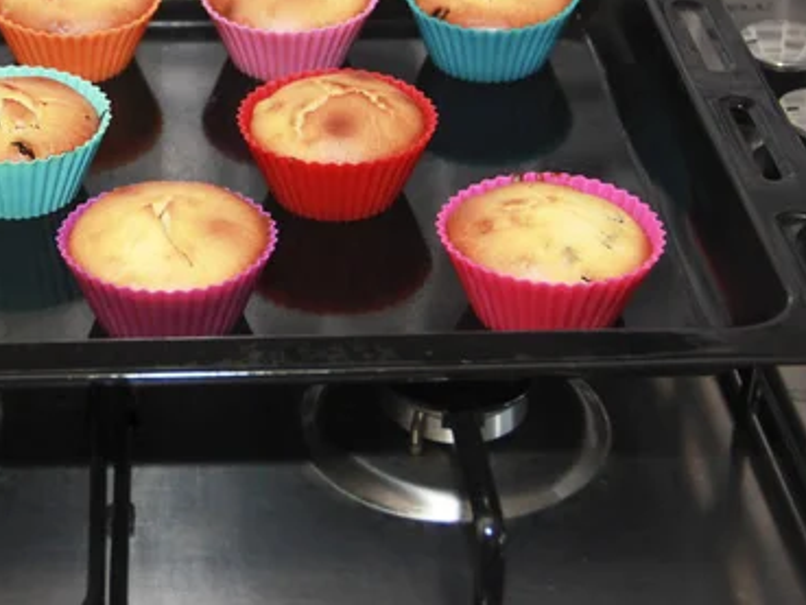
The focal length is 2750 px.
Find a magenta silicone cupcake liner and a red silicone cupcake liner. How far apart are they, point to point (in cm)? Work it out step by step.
Magenta silicone cupcake liner: at (164, 302), depth: about 86.2 cm
Red silicone cupcake liner: at (549, 295), depth: about 86.4 cm
Gap in the image plane: about 12.1 cm
Depth gap = 86.4 - 86.2 = 0.2 cm
Distance = sqrt(gap in the image plane^2 + depth gap^2) = sqrt(12.1^2 + 0.2^2) = 12.1 cm
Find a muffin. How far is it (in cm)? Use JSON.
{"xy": [549, 250], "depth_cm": 87.5}
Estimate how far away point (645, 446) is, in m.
0.856
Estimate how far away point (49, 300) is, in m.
0.902
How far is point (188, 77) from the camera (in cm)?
101.6
